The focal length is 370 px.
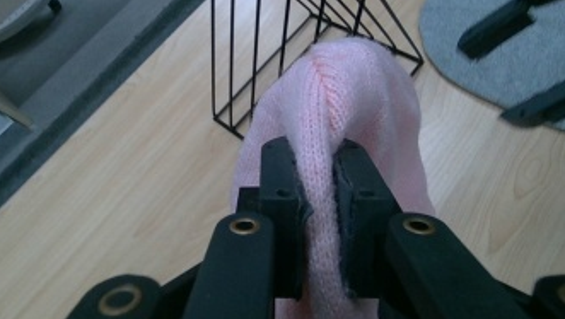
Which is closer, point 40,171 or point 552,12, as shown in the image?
point 552,12

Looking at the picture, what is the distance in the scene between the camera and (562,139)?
34.5 centimetres

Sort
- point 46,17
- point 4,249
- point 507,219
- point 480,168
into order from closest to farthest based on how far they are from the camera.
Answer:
1. point 507,219
2. point 480,168
3. point 4,249
4. point 46,17

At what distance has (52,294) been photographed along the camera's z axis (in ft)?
1.274

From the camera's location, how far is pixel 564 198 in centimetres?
32.3

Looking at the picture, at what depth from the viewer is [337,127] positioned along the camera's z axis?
10.0cm

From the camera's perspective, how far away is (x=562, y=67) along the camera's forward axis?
0.371 metres

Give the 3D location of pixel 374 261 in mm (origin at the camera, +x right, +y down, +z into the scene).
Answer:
(20, 22, 82)

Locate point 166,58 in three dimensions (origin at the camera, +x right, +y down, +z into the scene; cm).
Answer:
(-16.1, -13.9, 50.3)

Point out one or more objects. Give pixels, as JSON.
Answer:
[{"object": "knit", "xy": [354, 87]}]

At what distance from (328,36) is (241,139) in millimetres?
170

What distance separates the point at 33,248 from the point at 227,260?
1.503ft

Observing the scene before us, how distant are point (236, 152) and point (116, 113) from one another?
187 mm

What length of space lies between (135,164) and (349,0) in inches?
13.35

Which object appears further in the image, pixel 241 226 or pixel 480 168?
pixel 480 168

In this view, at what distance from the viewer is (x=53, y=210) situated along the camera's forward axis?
0.434 meters

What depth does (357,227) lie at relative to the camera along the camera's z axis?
8.1 centimetres

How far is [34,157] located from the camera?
1.268 metres
